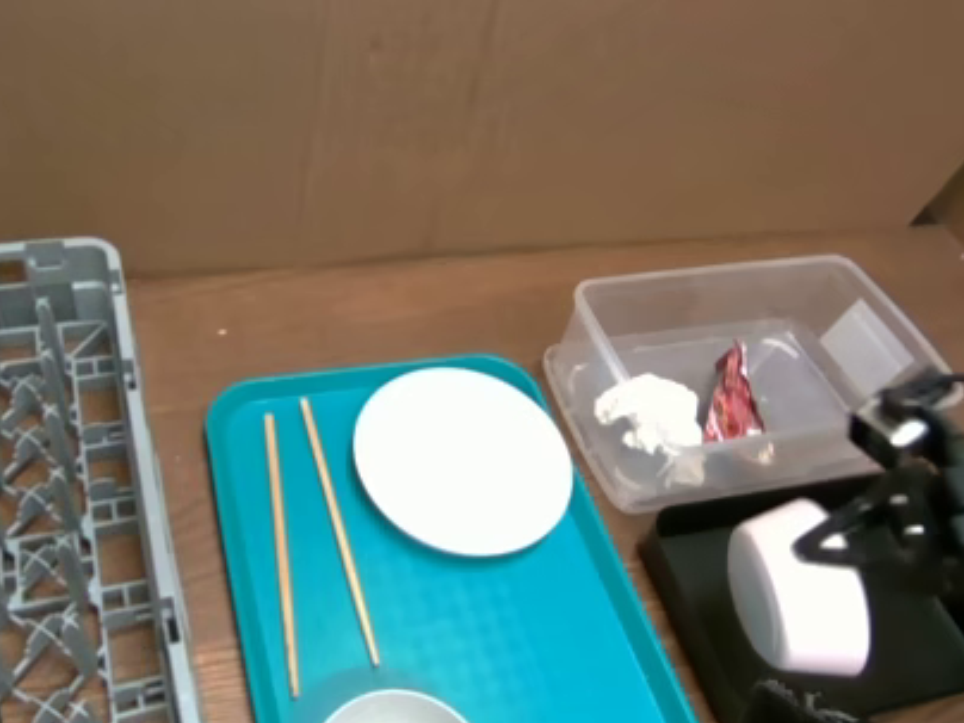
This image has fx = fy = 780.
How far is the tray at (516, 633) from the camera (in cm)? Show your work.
Actual size ≈ 30.1 cm
Edges: (244, 647), (627, 579)
Apparent size = √((627 - 244)² + (647 - 579)²) = 389 px
Distance from the camera = focal length × actual size / apparent size = 780 × 30.1 / 389 = 60.4 cm
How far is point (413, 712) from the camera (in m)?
0.50
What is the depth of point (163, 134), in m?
0.63
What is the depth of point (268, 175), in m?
0.69
